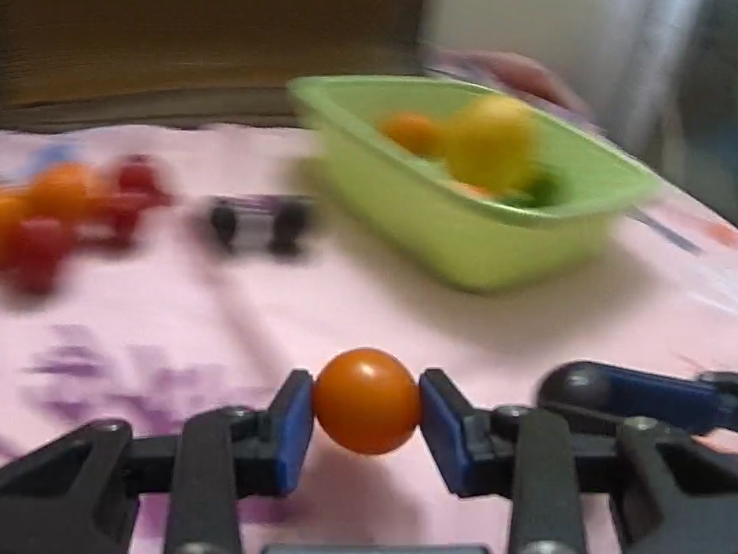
If pixel rows were numbered from the bottom of the photo upward, which of the orange fruit seen at (367, 401) or the red fruit seen at (39, 241) would sit on a lower-numbered row? Return JSON.
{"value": "the orange fruit"}
Swiping on a touchscreen showing this image from the orange fruit seen at (367, 401) straight over to the red fruit seen at (39, 241), would the swipe go right or left? Return JSON.
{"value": "left"}
From the viewpoint of someone standing in front of the camera but facing away from the lens, on which side, left or right, does the orange fruit seen at (367, 401) sit relative to the red fruit seen at (39, 241)? Return JSON.
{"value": "right"}
